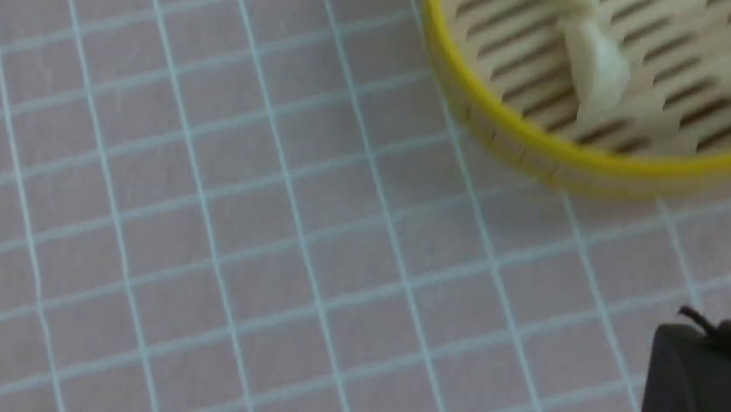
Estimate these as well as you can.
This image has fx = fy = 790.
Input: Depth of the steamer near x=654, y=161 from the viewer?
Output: 35.8 centimeters
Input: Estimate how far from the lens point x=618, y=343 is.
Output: 40.9 centimeters
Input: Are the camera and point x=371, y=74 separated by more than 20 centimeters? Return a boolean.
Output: true
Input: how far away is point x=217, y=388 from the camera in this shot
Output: 42.2 centimeters
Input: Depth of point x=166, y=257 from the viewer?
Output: 43.6 centimeters
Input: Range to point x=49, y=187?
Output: 44.8 centimeters
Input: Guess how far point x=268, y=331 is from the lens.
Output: 42.5 centimeters
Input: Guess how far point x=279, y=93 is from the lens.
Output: 44.6 centimeters
